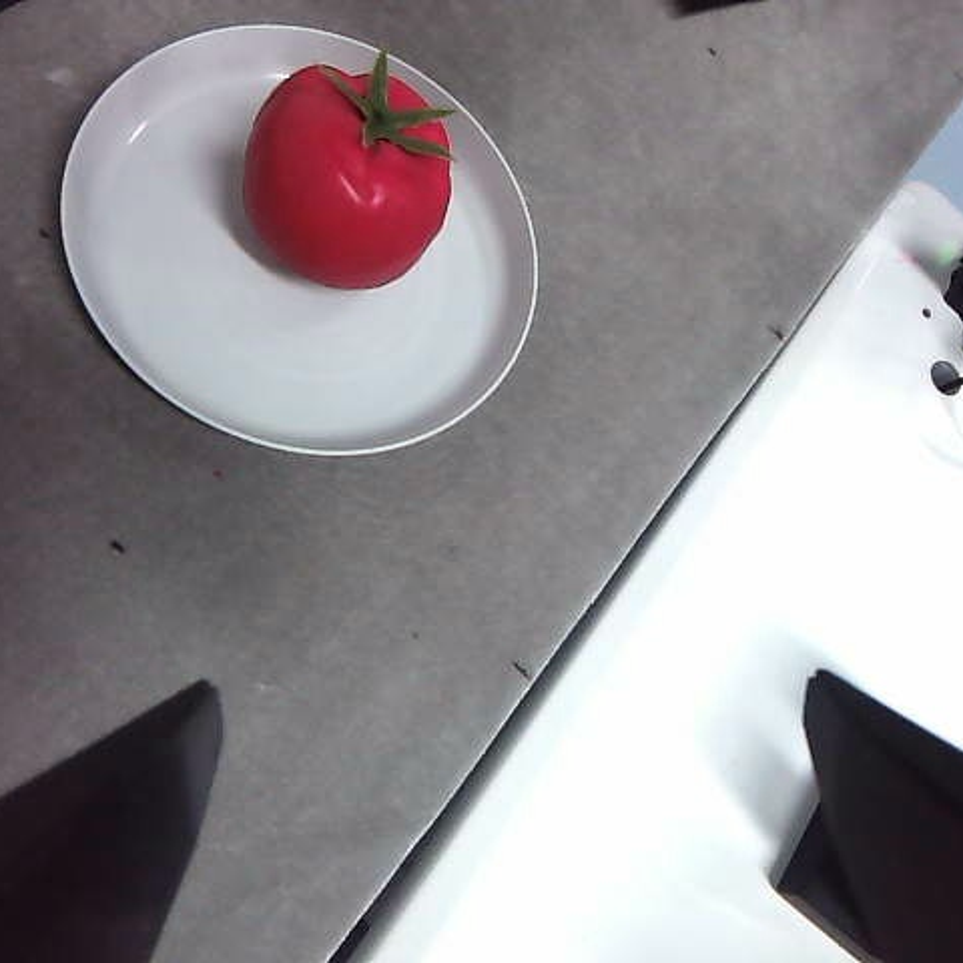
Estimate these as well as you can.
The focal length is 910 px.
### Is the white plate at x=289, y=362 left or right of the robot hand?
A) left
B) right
A

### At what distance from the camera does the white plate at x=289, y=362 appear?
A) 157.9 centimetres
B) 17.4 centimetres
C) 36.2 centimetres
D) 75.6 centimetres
C

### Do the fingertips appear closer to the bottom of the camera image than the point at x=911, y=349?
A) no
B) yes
B

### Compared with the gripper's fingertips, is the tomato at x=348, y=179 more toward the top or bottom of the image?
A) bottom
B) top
B

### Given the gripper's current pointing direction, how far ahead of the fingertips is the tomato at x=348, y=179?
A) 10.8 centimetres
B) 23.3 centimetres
B

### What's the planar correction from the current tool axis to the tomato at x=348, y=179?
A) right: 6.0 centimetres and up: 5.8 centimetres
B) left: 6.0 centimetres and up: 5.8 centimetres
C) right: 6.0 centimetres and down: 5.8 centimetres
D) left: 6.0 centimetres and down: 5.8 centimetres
B

